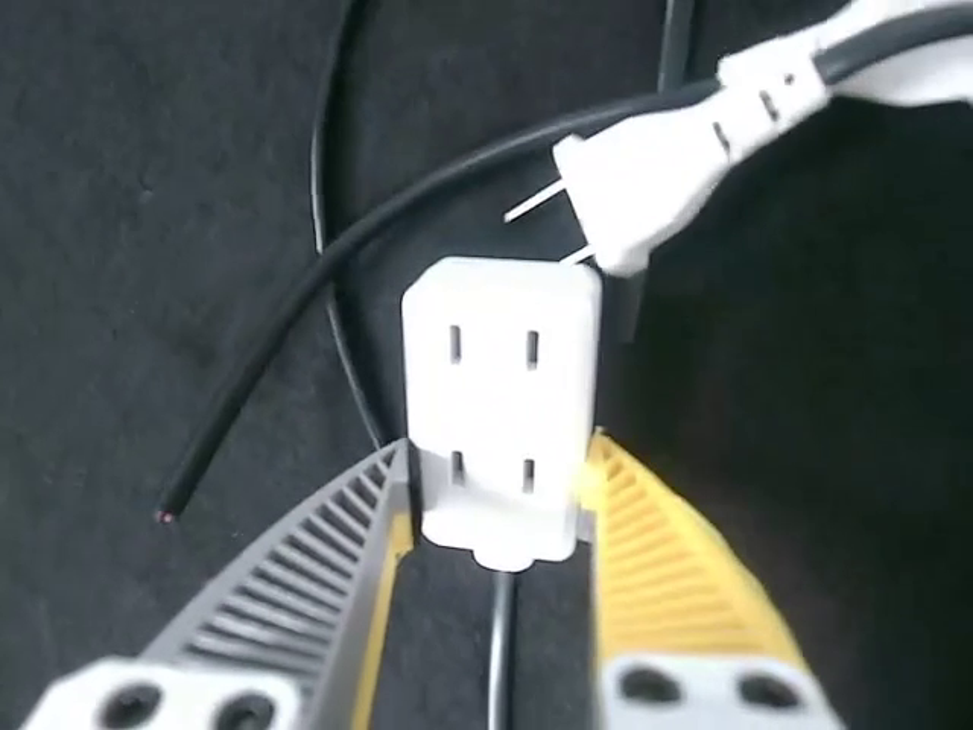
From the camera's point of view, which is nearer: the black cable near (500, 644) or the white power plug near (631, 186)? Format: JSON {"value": "white power plug"}
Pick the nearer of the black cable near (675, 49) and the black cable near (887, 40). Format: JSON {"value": "black cable near (887, 40)"}
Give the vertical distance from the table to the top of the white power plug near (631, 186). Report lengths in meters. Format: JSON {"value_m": 0.025}
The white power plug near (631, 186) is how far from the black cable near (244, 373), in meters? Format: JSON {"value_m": 0.083}
